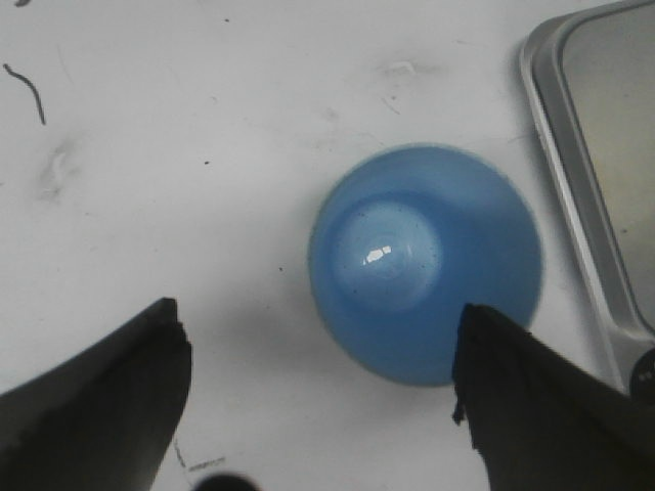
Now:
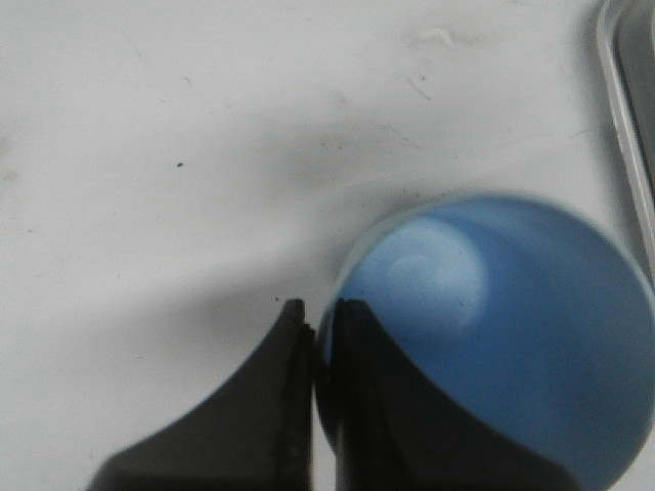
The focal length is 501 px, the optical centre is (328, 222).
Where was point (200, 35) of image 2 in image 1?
[223, 65]
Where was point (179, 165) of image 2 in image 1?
[206, 163]
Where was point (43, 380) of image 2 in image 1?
[93, 332]
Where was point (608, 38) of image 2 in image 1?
[528, 67]
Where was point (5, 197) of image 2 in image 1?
[69, 187]
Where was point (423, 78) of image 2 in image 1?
[393, 97]
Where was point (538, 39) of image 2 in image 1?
[480, 69]
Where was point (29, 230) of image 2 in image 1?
[87, 213]
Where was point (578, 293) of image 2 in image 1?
[510, 251]
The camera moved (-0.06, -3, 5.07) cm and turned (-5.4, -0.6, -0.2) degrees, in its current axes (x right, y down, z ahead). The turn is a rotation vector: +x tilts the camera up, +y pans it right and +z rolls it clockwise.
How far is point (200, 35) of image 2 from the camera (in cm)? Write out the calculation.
Match in image 1: (223, 65)
Lens distortion: small
Corrected for the turn = (223, 65) rotated by (5.4, 0.6, 0.2) degrees = (226, 11)
Shift in x = 226 - 200 = 26 px
Pixels from centre = 226 - 328 = -102 px
Depth = (focal length · move right - pixels from centre · move ahead) / shift = (501 · (-0.06) - (-102) · 5.07) / 26 = (-30.06 - (-517.14)) / 26 = 487.08 / 26 = 18.7 cm
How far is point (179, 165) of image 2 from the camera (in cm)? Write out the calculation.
Match in image 1: (206, 163)
Lens distortion: small
Corrected for the turn = (206, 163) rotated by (5.4, 0.6, 0.2) degrees = (210, 114)
Shift in y = 114 - 165 = -51 px
Pixels from centre = 114 - 222 = -108 px
Depth = (focal length · move down - pixels from centre · move ahead) / shift = (501 · (-3) - (-108) · 5.07) / (-51) = (-1503 - (-547.56)) / (-51) = -955.44 / (-51) = 18.7 cm
